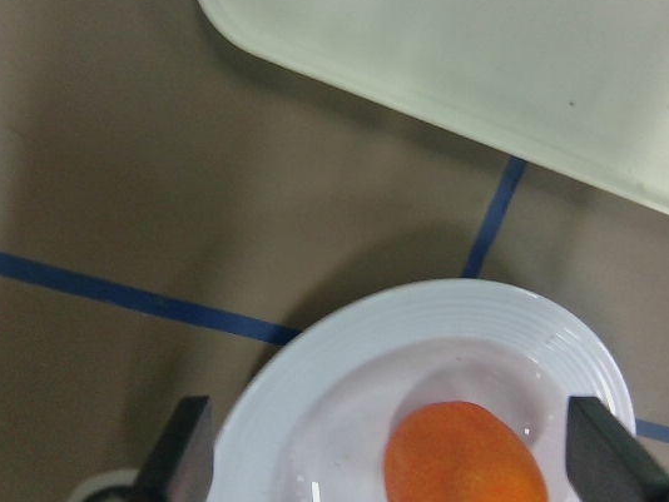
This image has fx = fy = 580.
(1) What advance is still needed to bring the fingertips level with the white round plate seen at <303, 438>?
1. 10.5 centimetres
2. 16.9 centimetres
Solution: 1. 10.5 centimetres
(2) What advance is still needed to bring the fingertips level with the orange seen at <451, 452>?
1. 8.7 centimetres
2. 4.2 centimetres
Solution: 1. 8.7 centimetres
(3) The white round plate seen at <303, 438>: does the gripper go up or down in its camera picture to point straight at it?
1. down
2. up
Solution: 1. down
(4) alignment move for the orange seen at <451, 452>?
1. 3.6 centimetres to the left and 6.1 centimetres up
2. 3.6 centimetres to the right and 6.1 centimetres down
3. 3.6 centimetres to the left and 6.1 centimetres down
4. 3.6 centimetres to the right and 6.1 centimetres up
Solution: 2. 3.6 centimetres to the right and 6.1 centimetres down
